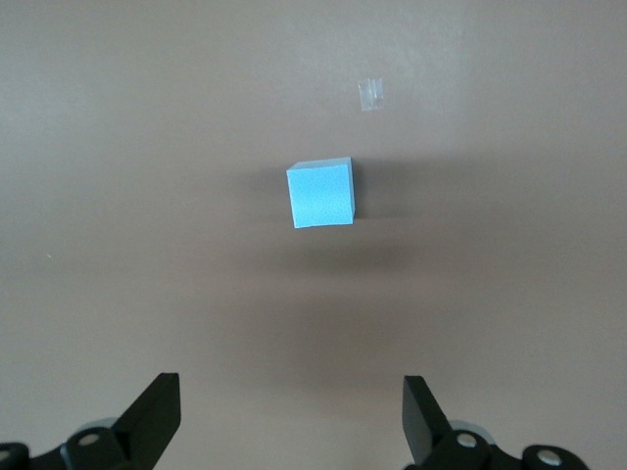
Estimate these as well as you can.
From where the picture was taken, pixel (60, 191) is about 19.2 inches away.
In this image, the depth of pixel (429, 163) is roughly 16.2 inches.
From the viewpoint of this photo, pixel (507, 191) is 16.1 inches away.
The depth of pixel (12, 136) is 18.6 inches.
